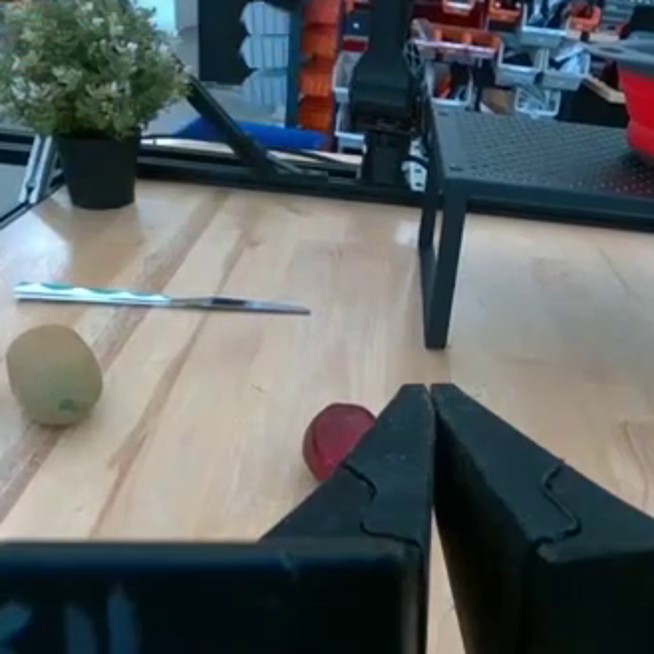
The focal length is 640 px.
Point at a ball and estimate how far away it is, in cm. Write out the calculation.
Location: (52, 364)
Endpoints: (32, 331), (76, 420)
Apparent size = sqrt((76 - 32)^2 + (420 - 331)^2) = 99 px
Actual size ≈ 5.9 cm
Depth = focal length * actual size / apparent size = 640 * 5.9 / 99 = 38.1 cm
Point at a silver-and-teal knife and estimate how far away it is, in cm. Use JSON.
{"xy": [30, 293], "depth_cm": 49.8}
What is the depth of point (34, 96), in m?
0.550
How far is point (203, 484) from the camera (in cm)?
35.0
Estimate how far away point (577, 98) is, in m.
2.181
